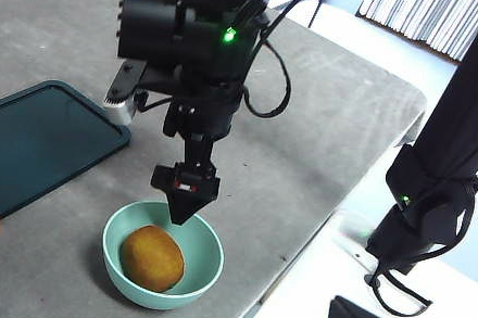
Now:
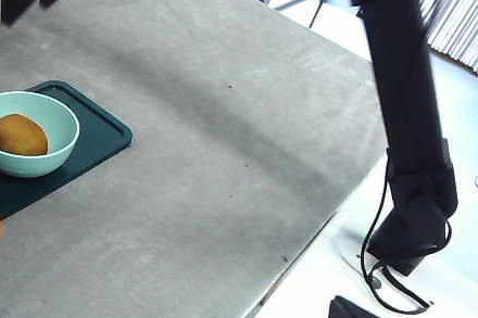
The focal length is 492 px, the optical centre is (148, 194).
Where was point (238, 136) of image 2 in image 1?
[237, 135]
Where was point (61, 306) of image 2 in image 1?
[60, 306]
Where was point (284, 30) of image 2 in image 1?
[283, 30]
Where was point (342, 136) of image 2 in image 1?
[341, 135]
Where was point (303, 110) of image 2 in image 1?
[302, 109]
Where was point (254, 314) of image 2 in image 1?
[254, 313]
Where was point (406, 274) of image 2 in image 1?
[405, 273]
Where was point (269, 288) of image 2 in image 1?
[268, 287]
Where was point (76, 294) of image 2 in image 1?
[75, 294]
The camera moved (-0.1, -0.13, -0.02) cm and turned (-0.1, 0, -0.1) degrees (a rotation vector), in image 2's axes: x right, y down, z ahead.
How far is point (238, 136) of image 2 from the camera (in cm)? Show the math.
Same point in image 1: (237, 135)
Lens distortion: small
Corrected for the turn = (237, 135) rotated by (0.1, 0, 0.1) degrees = (237, 134)
Shift in y = 134 - 136 = -2 px, too small to triangulate
Depth ≈ 72.7 cm
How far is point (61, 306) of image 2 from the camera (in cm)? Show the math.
Same point in image 1: (60, 306)
Lens distortion: small
Corrected for the turn = (60, 306) rotated by (0.1, 0, 0.1) degrees = (60, 305)
Shift in x = 60 - 61 = -1 px, too small to triangulate
Depth ≈ 46.8 cm
